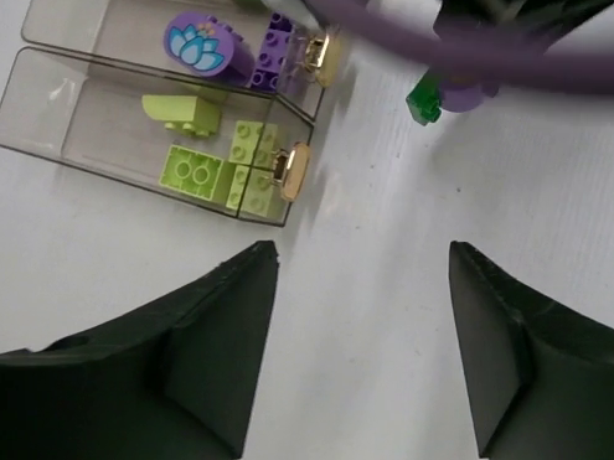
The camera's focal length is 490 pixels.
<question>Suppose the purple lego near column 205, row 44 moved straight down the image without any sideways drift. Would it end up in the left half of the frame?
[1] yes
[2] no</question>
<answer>[1]</answer>
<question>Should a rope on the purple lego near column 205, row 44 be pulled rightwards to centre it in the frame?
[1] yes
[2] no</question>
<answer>[1]</answer>
